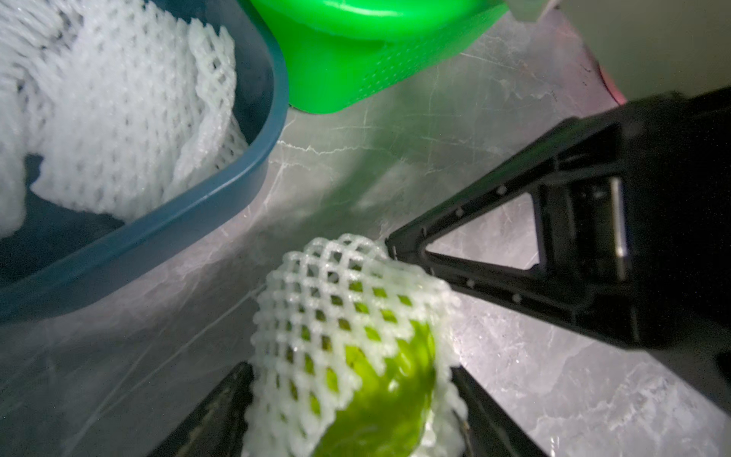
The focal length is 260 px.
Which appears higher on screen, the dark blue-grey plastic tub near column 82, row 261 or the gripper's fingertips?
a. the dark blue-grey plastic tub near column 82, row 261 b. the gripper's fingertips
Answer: a. the dark blue-grey plastic tub near column 82, row 261
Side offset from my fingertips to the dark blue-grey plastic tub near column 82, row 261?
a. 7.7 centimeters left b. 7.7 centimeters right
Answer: a. 7.7 centimeters left
